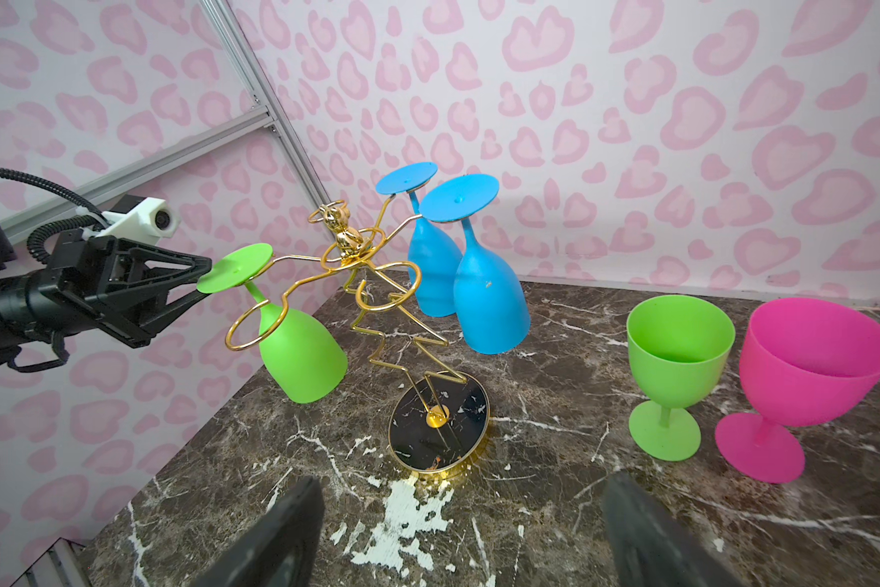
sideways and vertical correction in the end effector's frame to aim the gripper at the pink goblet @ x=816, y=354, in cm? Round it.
Right by 33 centimetres; down by 9 centimetres.

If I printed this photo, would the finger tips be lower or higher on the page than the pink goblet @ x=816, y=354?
Lower.

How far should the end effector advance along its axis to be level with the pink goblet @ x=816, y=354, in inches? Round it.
7 inches.

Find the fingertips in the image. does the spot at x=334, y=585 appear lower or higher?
Lower.

